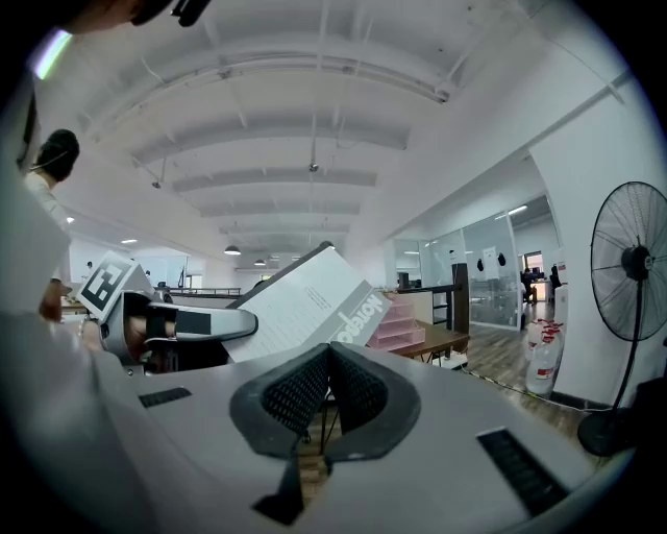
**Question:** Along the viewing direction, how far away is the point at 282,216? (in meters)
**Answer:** 4.872

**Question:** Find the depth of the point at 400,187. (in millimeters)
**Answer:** 2759

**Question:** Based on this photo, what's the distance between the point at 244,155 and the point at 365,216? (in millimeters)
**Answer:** 3539

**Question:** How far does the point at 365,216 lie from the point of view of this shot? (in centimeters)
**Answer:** 462.1

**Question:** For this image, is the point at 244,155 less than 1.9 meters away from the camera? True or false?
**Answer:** false

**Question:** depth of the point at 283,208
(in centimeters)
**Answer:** 458.8

